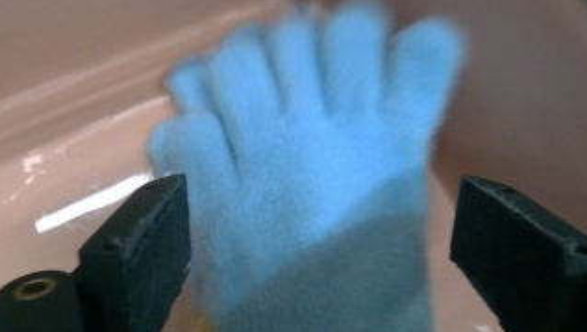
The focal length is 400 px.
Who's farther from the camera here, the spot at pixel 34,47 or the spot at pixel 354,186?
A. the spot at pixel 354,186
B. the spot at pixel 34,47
B
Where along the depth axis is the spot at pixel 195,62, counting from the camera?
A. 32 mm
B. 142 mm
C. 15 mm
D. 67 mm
B
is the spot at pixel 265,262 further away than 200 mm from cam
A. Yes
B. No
B
